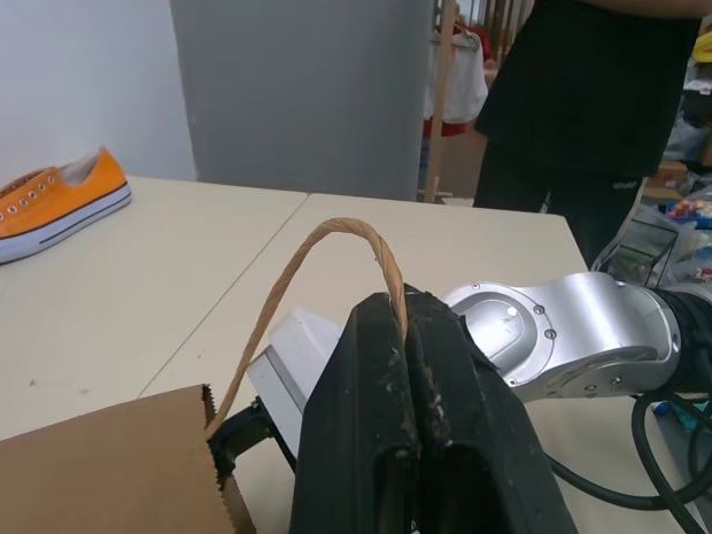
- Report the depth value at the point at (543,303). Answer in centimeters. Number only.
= 22.3
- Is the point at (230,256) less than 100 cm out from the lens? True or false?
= True
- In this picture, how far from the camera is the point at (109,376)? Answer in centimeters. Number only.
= 35.9
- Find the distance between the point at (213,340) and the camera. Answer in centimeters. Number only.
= 39.8
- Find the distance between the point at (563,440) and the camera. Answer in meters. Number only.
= 0.297
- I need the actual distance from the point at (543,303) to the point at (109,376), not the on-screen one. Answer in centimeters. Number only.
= 32.6
